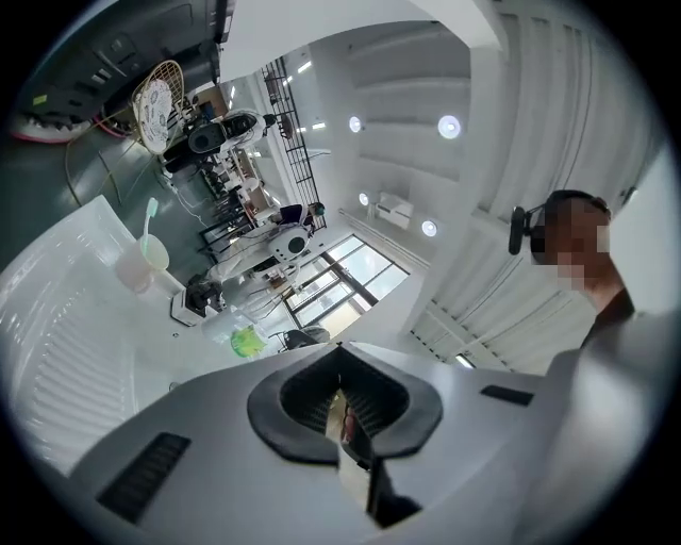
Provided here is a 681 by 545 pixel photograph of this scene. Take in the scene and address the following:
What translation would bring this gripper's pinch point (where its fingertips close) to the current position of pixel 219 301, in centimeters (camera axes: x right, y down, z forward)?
(-120.4, 29.8, 127.6)

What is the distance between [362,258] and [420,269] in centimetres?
232.3

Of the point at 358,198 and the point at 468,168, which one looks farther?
the point at 358,198

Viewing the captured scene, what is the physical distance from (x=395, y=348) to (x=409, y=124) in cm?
660.4

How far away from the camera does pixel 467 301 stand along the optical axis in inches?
77.46

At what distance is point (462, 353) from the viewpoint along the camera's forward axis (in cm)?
238.1

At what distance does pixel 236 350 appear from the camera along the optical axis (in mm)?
455

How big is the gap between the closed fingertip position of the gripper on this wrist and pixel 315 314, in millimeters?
5577

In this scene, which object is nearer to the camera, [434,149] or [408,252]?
[434,149]

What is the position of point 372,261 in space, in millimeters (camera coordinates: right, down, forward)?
(1368, -230, 6287)

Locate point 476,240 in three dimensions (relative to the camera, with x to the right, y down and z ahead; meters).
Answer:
(1.529, -0.301, 1.453)

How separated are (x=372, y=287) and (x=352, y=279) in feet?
2.693

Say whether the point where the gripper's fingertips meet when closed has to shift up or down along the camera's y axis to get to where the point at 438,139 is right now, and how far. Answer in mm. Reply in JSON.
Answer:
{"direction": "up", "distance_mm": 3558}

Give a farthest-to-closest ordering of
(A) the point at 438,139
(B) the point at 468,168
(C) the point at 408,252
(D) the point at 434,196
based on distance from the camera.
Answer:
(C) the point at 408,252 → (D) the point at 434,196 → (A) the point at 438,139 → (B) the point at 468,168

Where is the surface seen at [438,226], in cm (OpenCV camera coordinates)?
(335.9, -137.0, 478.4)

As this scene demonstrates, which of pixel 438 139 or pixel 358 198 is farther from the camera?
pixel 358 198

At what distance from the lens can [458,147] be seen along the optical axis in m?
3.008

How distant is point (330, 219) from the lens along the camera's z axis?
25.115ft

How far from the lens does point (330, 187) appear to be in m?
6.757

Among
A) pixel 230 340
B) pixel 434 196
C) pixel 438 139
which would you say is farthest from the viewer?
pixel 434 196

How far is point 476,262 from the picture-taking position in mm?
1583

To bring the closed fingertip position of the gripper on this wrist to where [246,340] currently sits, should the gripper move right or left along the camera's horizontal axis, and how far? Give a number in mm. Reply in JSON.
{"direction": "left", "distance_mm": 317}

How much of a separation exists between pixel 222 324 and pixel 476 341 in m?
3.155

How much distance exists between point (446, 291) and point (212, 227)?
354.7 cm

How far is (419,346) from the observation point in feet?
12.704

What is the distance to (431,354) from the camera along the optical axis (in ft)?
11.996

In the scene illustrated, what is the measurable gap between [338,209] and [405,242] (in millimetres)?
3725
